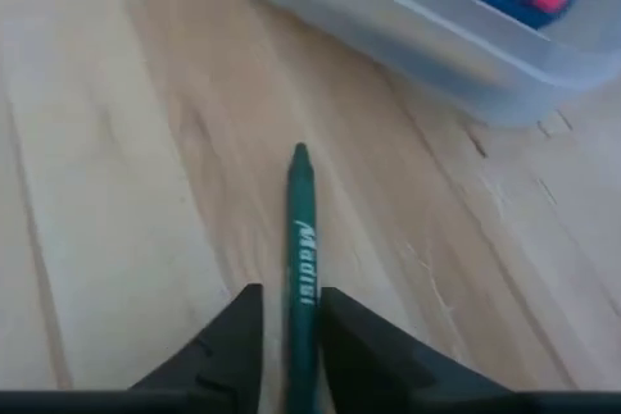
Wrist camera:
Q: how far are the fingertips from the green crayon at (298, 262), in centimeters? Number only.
2.0

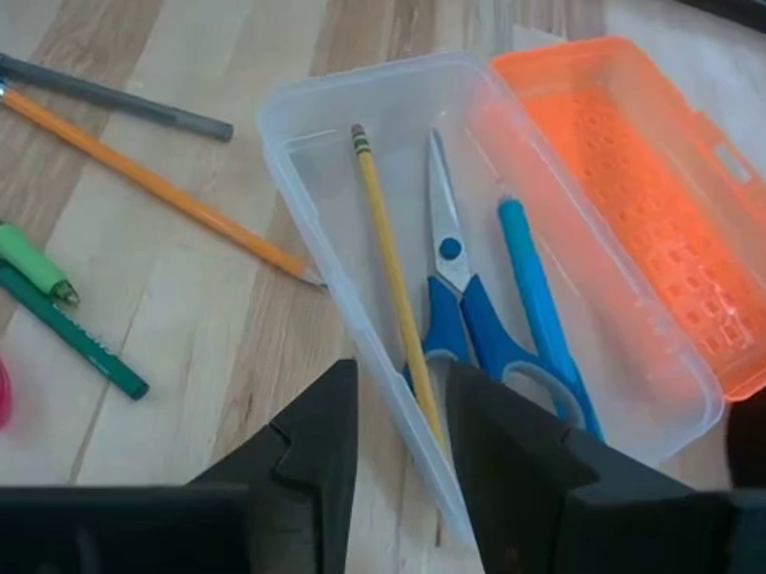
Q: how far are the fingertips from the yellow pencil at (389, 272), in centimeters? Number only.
13.0

